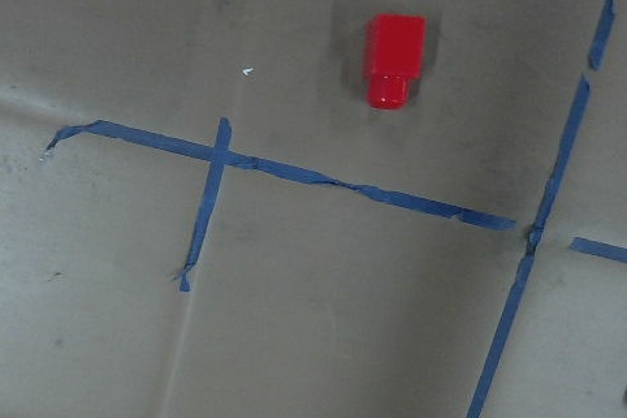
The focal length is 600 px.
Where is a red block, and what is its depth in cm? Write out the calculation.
Pixel: (394, 35)
Edge pixels: (388, 109), (397, 14)
Apparent size = sqrt((397 - 388)^2 + (109 - 14)^2) = 95 px
True size ≈ 5.8 cm
Distance from the camera = focal length * true size / apparent size = 600 * 5.8 / 95 = 36.6 cm
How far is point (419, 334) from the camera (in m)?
0.456
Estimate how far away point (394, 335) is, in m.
0.456
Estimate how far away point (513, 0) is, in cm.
40.9
